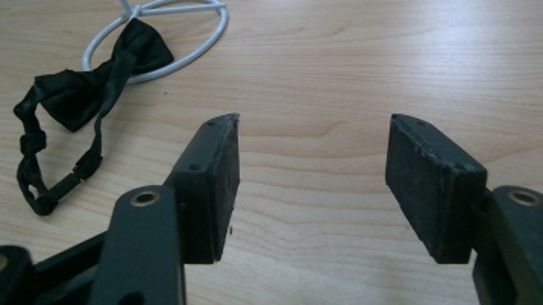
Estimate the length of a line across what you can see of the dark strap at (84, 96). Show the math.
Actual span ≈ 14.6 cm
Opposite edges: (20, 189), (138, 19)
Span in the image = √((138 − 20)² + (189 − 19)²) = 207 px
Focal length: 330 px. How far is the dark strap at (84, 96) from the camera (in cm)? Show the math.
Depth = focal length × actual span / span in the image = 330 × 14.6 / 207 = 23.3 cm
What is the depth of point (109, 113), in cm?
24.1
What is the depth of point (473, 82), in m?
0.194
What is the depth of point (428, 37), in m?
0.229
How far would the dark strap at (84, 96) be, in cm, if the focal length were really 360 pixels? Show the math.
Depth = focal length × actual span / span in the image = 360 × 14.6 / 207 = 25.4 cm
